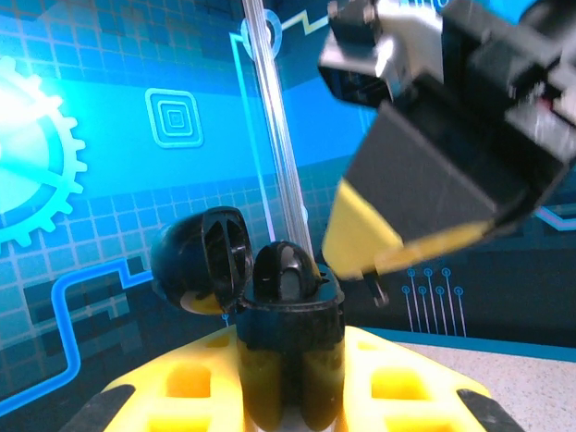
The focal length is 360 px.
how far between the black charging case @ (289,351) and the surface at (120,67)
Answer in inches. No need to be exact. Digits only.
28
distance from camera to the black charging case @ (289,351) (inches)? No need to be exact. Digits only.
3
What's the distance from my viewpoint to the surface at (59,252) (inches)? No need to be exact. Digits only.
21
